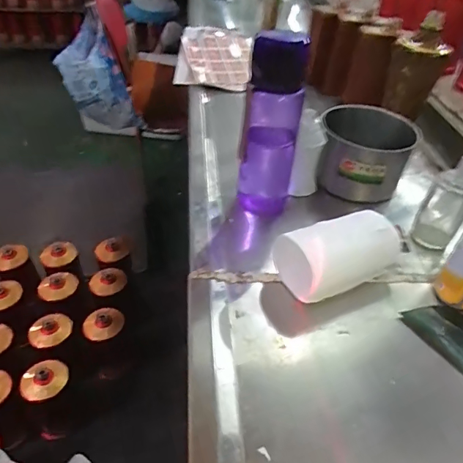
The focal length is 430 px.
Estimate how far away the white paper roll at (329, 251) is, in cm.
49.8
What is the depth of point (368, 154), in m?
0.61
